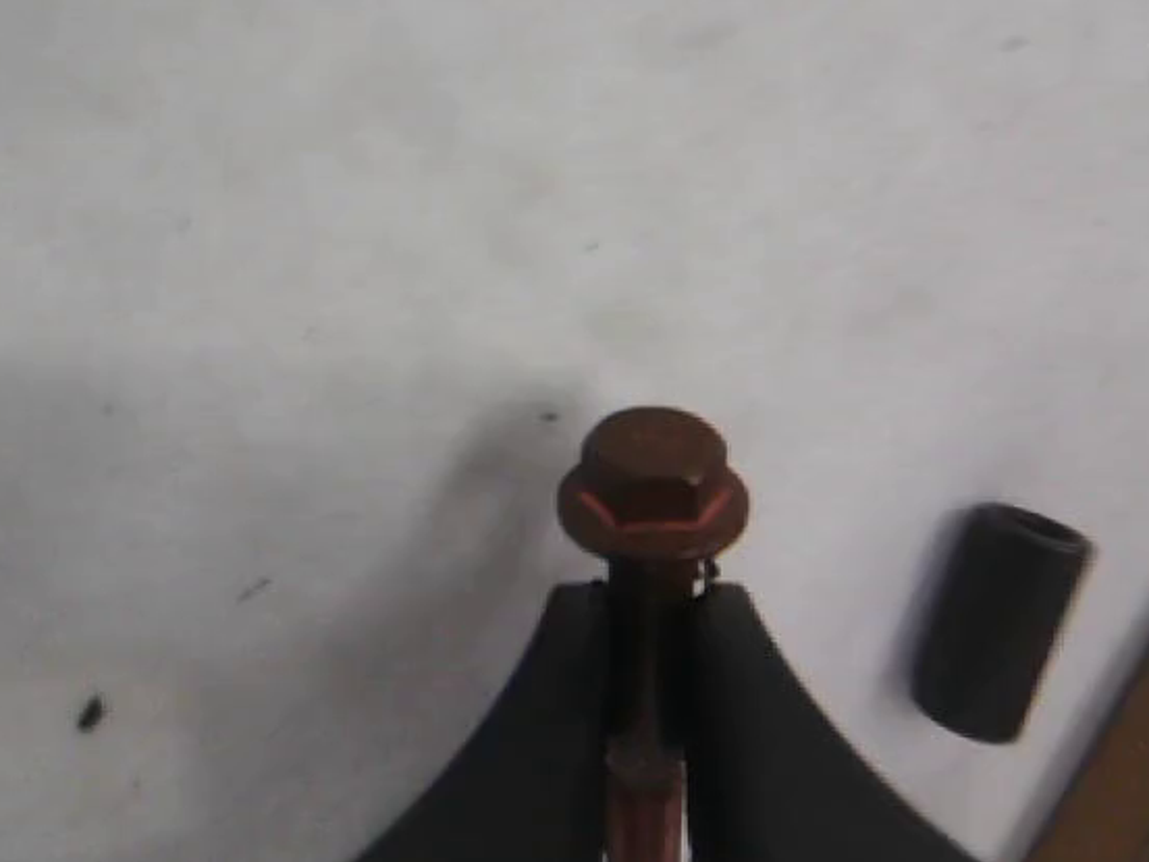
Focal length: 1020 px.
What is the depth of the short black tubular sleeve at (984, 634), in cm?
16.9
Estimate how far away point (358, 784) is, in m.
0.144
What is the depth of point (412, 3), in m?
0.109
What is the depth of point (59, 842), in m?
0.127
